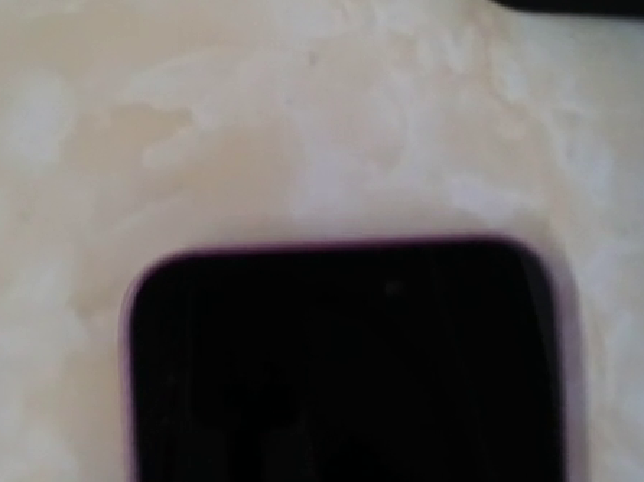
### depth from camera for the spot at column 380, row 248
4.6 inches

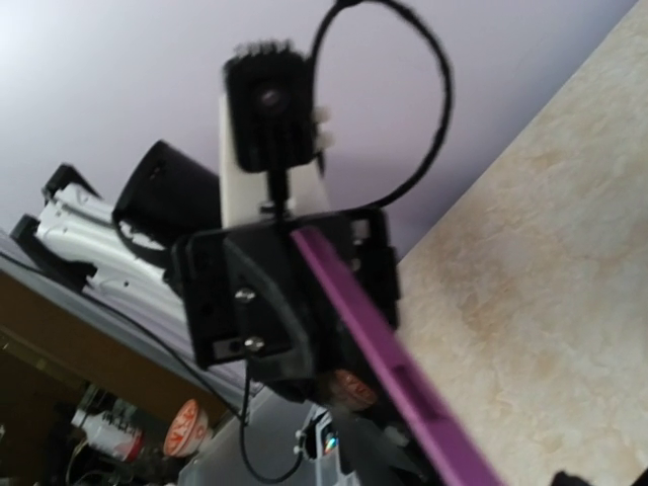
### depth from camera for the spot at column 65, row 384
193.2 inches

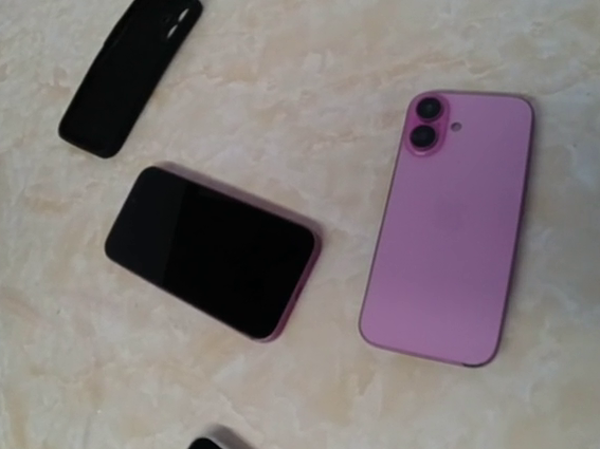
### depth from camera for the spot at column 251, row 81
14.4 inches

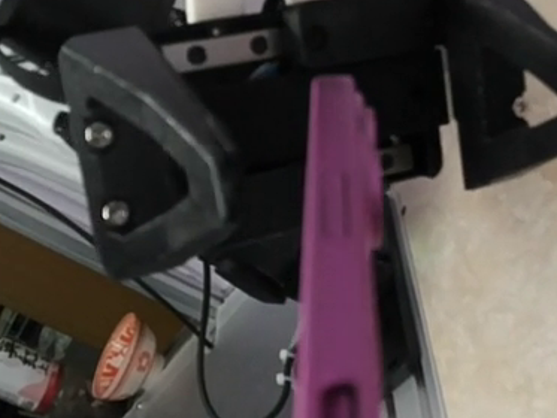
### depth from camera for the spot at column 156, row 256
7.2 inches

